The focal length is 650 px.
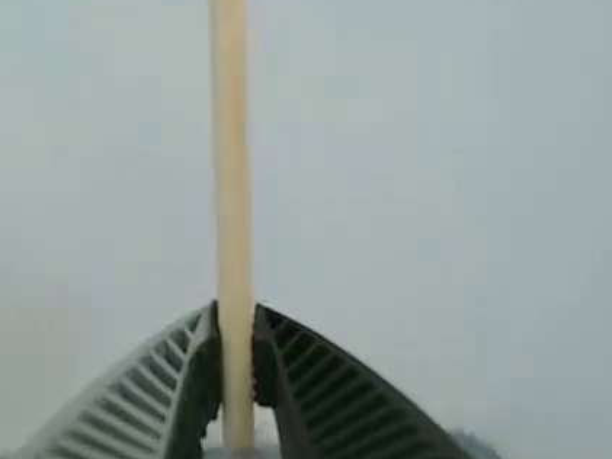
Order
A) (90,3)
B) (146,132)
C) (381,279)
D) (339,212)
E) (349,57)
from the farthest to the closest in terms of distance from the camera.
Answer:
(381,279)
(339,212)
(349,57)
(146,132)
(90,3)

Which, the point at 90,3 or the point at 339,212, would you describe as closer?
the point at 90,3

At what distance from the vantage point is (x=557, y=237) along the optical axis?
0.634 meters

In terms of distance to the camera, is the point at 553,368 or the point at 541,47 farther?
the point at 553,368

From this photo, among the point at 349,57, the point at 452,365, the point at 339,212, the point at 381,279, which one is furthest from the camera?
the point at 452,365

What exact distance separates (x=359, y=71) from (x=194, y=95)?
0.414 feet

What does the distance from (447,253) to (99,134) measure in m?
0.338

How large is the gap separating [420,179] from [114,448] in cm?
46.8

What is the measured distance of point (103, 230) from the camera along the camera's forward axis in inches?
15.66

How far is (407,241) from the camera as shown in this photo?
0.563m

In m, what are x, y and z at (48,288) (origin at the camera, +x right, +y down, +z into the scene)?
(-0.158, 0.036, 0.397)

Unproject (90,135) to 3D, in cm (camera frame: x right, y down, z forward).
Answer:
(-12.2, -5.3, 36.6)

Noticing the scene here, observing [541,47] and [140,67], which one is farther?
[541,47]

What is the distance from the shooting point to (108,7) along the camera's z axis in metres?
0.343

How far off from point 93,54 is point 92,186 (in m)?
0.077

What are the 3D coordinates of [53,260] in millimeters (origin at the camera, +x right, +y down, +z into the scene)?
(-152, 19, 390)

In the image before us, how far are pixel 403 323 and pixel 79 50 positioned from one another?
38.6 cm

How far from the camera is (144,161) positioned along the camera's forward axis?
0.391 m

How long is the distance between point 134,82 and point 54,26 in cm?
5.2

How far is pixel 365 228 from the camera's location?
529 mm

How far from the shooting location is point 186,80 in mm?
384

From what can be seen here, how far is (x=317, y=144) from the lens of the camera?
18.09 inches

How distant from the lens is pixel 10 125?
1.118 feet
